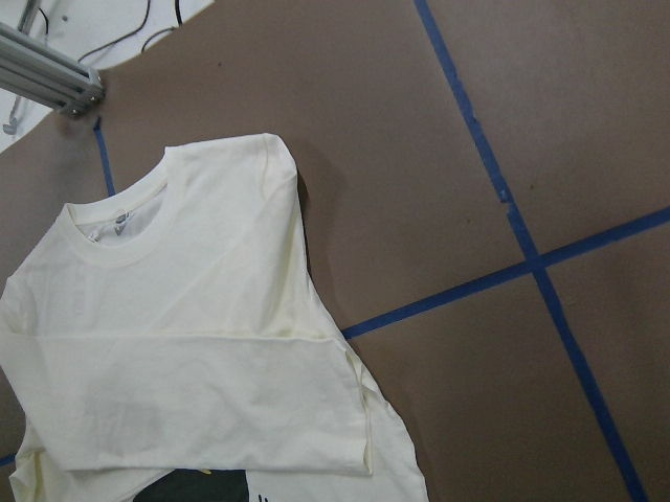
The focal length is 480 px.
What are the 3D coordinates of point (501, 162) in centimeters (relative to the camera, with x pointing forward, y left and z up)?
(39.2, -13.4, 7.0)

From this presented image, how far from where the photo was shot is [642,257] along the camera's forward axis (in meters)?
0.34

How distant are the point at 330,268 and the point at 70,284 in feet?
1.12

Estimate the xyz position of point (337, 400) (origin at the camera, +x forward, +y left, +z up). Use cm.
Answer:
(41.7, -0.1, -13.0)

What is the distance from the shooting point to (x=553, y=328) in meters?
0.36

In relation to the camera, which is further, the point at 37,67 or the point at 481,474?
the point at 37,67

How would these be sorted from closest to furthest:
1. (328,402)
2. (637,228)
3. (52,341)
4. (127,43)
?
(637,228)
(328,402)
(52,341)
(127,43)

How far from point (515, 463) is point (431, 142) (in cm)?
26.4

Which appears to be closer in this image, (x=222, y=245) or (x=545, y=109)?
(x=545, y=109)

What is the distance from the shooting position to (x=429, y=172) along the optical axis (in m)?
0.42

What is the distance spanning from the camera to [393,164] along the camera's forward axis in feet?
1.41

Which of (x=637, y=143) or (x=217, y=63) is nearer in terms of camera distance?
(x=637, y=143)

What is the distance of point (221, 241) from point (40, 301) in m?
0.28

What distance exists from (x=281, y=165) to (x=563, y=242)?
0.26 meters

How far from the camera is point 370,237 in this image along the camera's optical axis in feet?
1.41

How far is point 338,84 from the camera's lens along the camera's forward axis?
46.4 cm

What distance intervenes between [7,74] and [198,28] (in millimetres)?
206

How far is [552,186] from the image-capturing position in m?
0.37

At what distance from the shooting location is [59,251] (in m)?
0.59

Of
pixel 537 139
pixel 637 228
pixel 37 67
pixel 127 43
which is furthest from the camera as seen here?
pixel 127 43

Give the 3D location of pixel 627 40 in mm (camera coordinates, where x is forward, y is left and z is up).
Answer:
(365, -221, 159)

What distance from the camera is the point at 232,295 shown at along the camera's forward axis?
0.47 meters

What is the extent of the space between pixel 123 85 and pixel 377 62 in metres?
0.33
